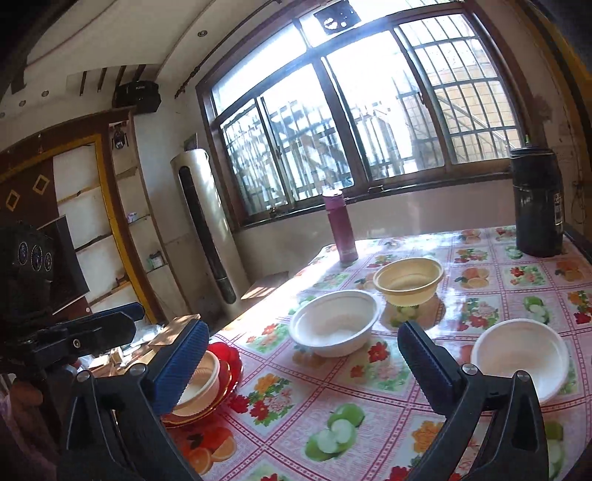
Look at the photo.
farther from camera (the spot at [251, 410] vs the spot at [399, 429]): The spot at [251, 410]
farther from camera (the spot at [393, 331] vs the spot at [390, 128]): The spot at [390, 128]
farther from camera (the spot at [309, 330] vs the spot at [395, 221]): The spot at [395, 221]
camera range to the spot at [352, 145]: 1.434 metres
Distance (the spot at [352, 145], the spot at [399, 429]): 1.599 metres
the spot at [390, 128] ↔ the spot at [393, 331] distance: 1.406 metres
